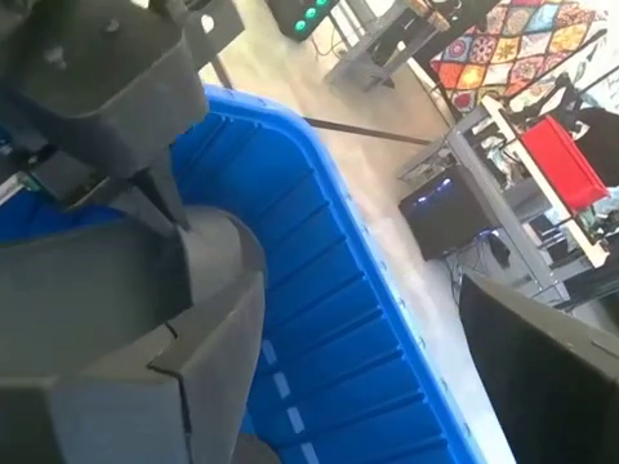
(1) Is point (449, 329) or point (480, 56) the nearer one? Reply in plain English.
Solution: Out of point (449, 329) and point (480, 56), closest to the camera is point (449, 329).
(2) Judging from the image, how far is point (352, 125) from point (480, 56)? Reply in plain English.
Solution: The actual distance between point (352, 125) and point (480, 56) is close to 290 cm.
(3) Along the viewing direction, how far away is point (386, 66)? Reply in plain English.
Solution: Looking through the camera, point (386, 66) is about 348 cm away.
